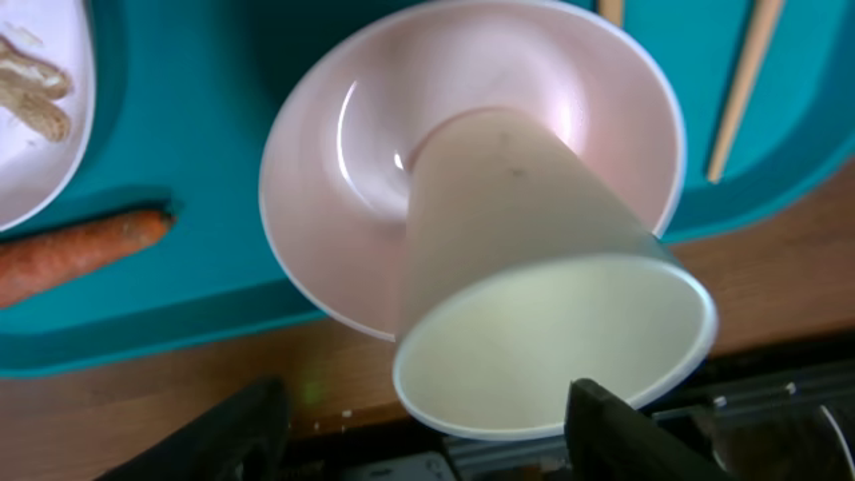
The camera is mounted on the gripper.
Only counting the approach direction, the carrot is forward of the fingertip plane by 0.076 m.
In the comparison of the white plate at (43, 24) and the pale pink bowl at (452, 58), the gripper's nearest is the pale pink bowl.
From the hand's current position, the carrot is to the left.
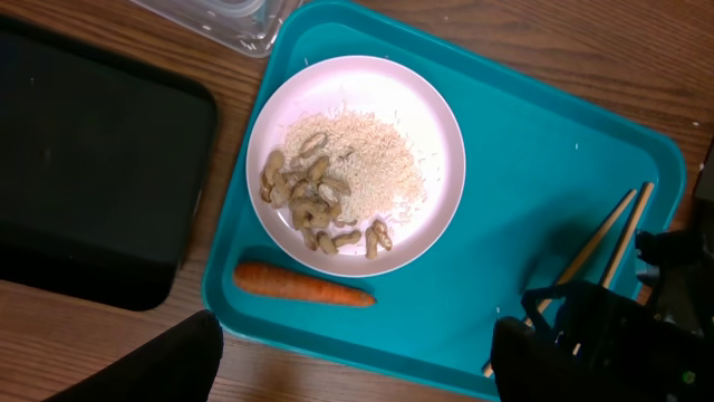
Only counting the approach direction, the carrot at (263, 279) is forward of the fingertip plane by 0.175 m.
From the hand's current position, the carrot is to the left.
